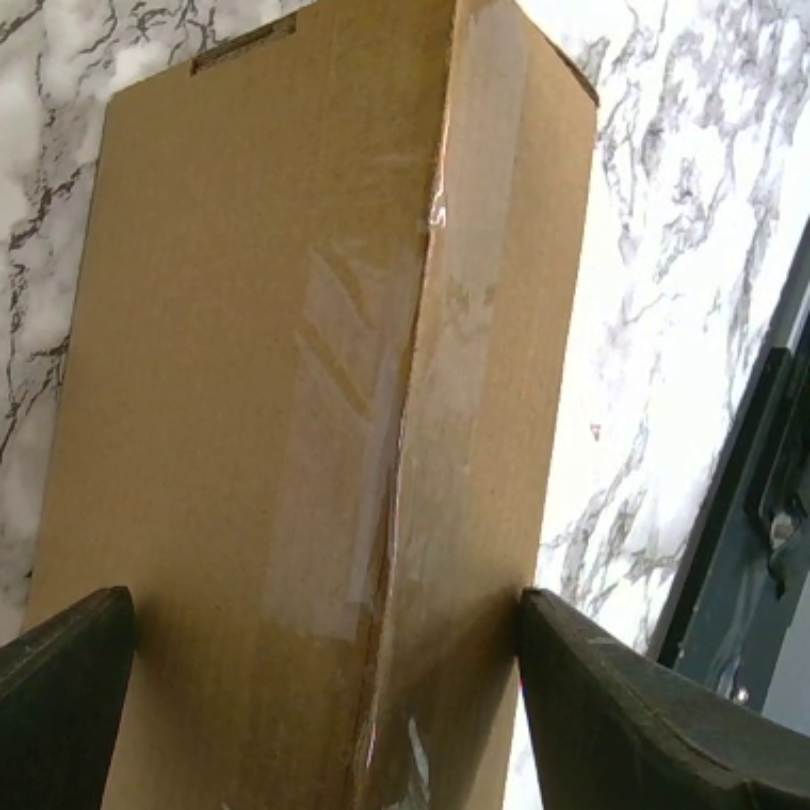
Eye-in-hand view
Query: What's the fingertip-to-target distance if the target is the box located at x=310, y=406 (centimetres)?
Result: 4.1 cm
